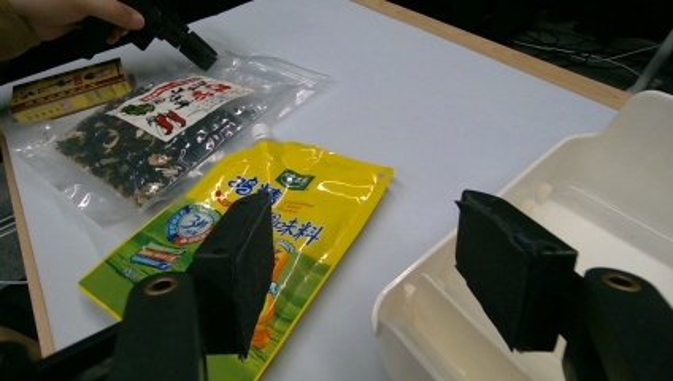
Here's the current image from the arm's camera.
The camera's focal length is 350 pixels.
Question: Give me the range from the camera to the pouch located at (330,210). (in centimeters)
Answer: 26.8 cm

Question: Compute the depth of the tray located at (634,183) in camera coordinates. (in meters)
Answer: 0.243 m

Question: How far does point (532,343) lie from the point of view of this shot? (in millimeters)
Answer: 75 mm

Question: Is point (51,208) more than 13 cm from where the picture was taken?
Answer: Yes

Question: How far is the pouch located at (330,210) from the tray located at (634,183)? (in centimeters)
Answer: 21.8 cm

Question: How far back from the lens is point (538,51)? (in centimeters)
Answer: 167.0 cm

